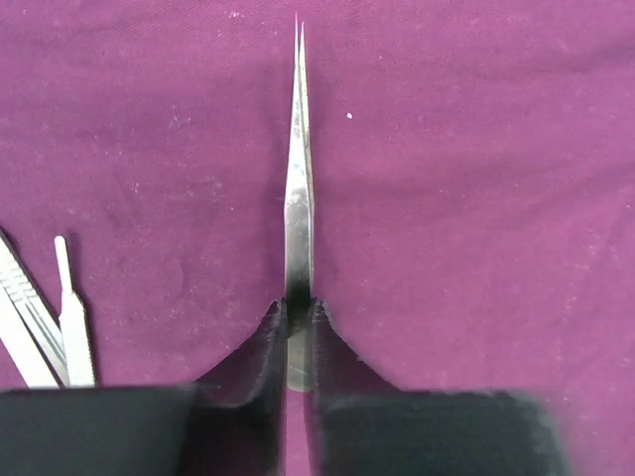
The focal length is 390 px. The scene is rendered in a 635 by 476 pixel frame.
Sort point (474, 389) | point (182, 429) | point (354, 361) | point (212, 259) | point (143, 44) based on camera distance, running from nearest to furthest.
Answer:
point (182, 429) → point (354, 361) → point (143, 44) → point (212, 259) → point (474, 389)

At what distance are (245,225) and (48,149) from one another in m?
0.071

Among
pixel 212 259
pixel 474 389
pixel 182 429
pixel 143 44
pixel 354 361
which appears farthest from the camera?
pixel 474 389

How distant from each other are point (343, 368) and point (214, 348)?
0.099m

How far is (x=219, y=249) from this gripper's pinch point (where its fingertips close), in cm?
3.9

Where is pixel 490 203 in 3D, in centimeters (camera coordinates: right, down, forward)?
(6.9, -1.5, 15.9)

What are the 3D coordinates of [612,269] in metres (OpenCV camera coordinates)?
(0.137, 0.013, 0.181)

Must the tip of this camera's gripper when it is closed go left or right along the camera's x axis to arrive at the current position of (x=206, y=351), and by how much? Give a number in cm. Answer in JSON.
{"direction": "left", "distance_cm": 4.2}

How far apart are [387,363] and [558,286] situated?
0.088 metres

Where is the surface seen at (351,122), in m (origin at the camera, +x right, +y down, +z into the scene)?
(0.010, -0.043, 0.140)

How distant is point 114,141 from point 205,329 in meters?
0.081

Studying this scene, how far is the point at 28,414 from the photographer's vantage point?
3.2cm

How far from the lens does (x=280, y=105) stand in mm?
134

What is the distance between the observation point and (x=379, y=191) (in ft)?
0.494

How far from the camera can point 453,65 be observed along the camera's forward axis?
137mm

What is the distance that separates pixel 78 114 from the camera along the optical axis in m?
0.127

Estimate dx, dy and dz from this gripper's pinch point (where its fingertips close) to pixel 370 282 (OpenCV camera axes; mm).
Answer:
(28, -7, 16)

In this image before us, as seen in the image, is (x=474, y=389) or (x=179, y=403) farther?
(x=474, y=389)

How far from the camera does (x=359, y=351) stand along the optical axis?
7.00 inches

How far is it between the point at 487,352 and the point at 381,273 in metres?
0.074

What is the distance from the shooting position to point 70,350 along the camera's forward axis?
0.505 ft

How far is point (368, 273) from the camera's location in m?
0.163

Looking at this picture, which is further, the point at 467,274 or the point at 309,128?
the point at 467,274

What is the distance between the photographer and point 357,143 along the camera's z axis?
0.468 feet

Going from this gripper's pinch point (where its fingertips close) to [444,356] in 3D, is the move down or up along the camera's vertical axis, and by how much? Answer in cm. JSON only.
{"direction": "down", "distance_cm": 3.1}

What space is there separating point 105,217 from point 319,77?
3.61 inches

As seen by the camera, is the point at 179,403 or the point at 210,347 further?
the point at 210,347
